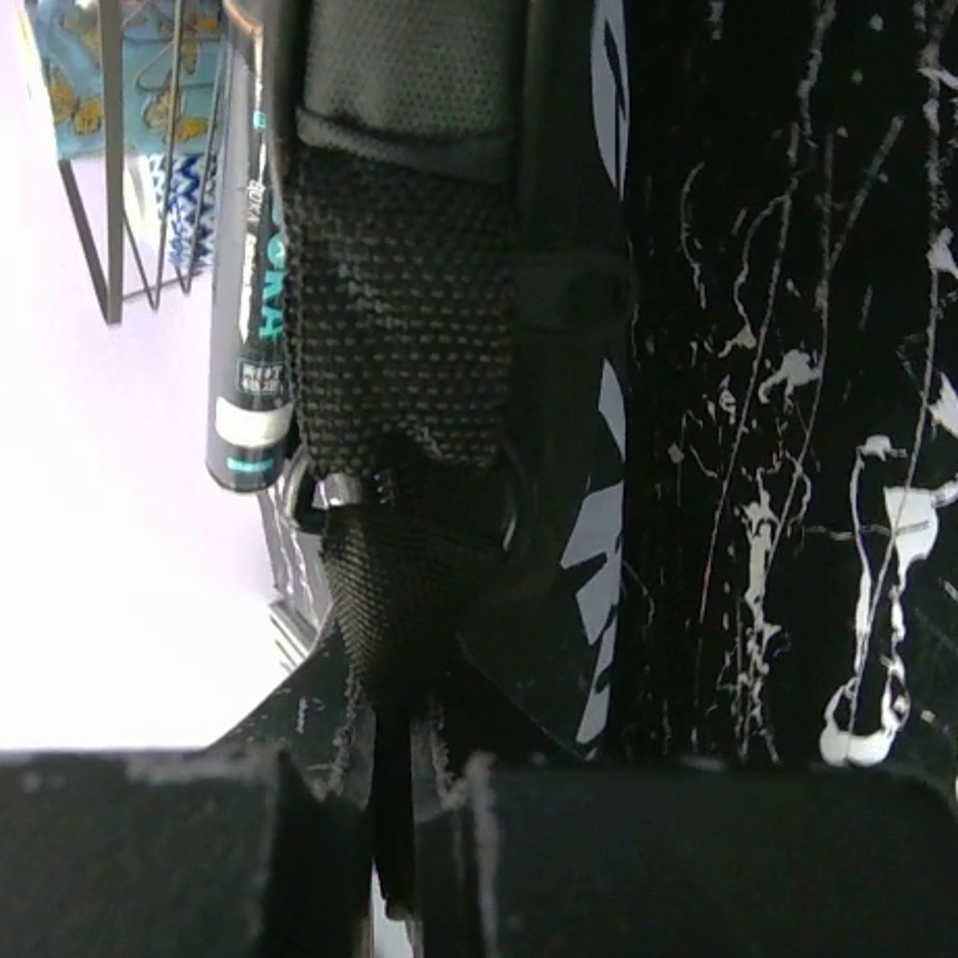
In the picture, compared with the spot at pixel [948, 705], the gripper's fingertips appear higher.
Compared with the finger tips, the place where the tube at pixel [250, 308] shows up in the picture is higher.
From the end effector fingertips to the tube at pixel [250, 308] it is 14.8 in.
